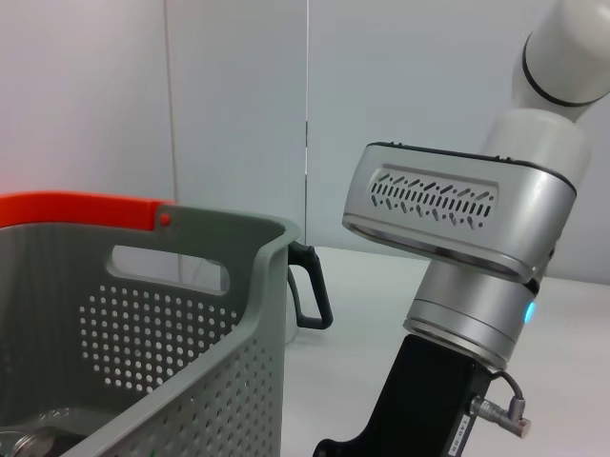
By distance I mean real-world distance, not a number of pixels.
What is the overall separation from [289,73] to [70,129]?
0.448 metres

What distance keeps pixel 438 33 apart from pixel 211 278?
48.9cm

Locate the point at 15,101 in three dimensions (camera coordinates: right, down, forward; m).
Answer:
(-0.215, -0.100, 0.446)

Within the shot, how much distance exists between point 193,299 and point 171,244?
0.044 m

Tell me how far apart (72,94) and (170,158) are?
0.460ft

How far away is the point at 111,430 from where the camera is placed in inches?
8.57

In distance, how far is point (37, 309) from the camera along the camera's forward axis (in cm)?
46.9

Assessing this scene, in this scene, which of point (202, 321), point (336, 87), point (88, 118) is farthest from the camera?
point (336, 87)

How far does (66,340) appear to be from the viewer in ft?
1.573

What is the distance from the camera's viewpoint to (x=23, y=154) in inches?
18.05

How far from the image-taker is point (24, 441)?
34.5 centimetres

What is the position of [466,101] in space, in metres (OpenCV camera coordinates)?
(0.245, -0.192, 0.853)

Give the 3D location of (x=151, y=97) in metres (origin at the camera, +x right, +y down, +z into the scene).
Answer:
(-0.146, -0.134, 0.578)

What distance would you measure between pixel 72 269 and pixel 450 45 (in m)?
0.625

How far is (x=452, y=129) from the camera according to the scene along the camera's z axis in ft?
2.856

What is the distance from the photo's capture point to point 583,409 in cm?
50.8

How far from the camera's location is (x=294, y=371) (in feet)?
1.857

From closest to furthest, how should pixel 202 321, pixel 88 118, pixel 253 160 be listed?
pixel 202 321
pixel 88 118
pixel 253 160

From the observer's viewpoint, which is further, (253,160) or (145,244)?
(253,160)

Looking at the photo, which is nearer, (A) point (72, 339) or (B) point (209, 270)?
(A) point (72, 339)

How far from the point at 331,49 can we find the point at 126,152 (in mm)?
467

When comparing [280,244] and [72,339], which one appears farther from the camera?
[72,339]

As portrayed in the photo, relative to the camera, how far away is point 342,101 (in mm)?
926
